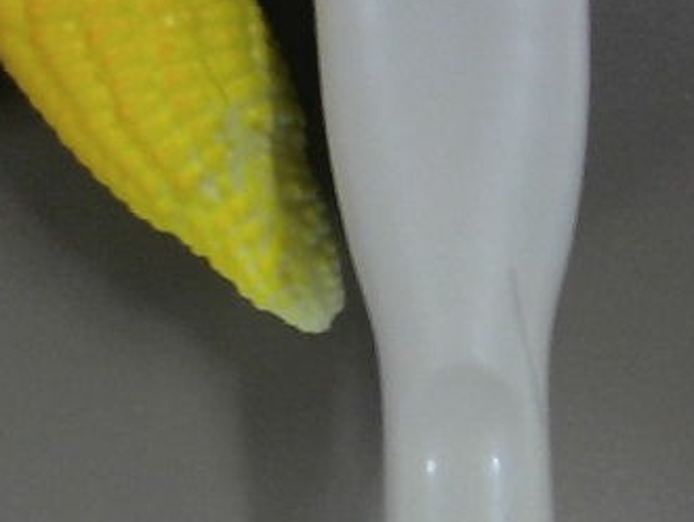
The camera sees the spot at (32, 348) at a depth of 205 mm.
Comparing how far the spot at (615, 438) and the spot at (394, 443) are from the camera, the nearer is the spot at (394, 443).
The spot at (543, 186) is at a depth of 121 mm.
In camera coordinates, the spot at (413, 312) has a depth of 120 mm.
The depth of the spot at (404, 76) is 121 mm.
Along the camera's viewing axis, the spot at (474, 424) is 116 mm out.
